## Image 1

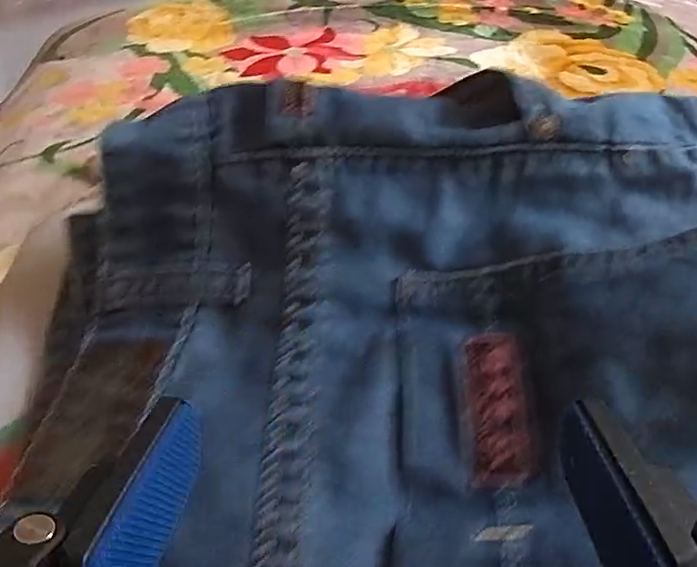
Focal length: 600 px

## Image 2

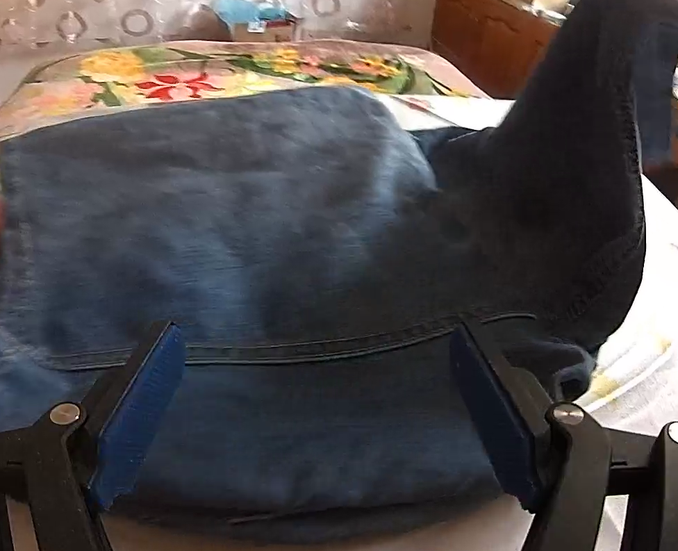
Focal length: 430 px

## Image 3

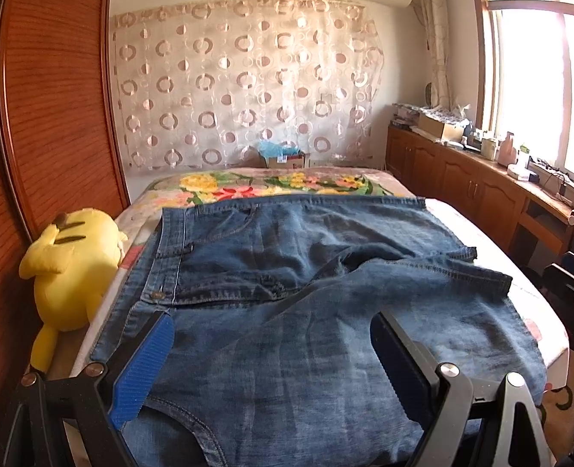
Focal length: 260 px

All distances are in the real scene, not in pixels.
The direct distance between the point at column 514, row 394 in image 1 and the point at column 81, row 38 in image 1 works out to 112.0cm.
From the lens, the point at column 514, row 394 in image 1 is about 17.1cm away.
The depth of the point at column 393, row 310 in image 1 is 19.6cm.
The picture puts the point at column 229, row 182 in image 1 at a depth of 21.3cm.
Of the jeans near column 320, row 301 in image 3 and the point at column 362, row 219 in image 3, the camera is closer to the jeans near column 320, row 301 in image 3.
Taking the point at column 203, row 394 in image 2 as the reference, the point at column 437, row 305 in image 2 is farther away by 4.0cm.
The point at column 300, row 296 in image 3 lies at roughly 27.7cm from the camera.
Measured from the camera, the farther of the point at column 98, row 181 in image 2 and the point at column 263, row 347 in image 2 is the point at column 98, row 181 in image 2.
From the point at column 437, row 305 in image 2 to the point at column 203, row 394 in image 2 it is 11.1cm.
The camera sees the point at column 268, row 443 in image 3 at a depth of 14.5cm.
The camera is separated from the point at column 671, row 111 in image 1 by 23.4cm.
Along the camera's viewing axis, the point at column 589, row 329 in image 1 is 17.4cm out.
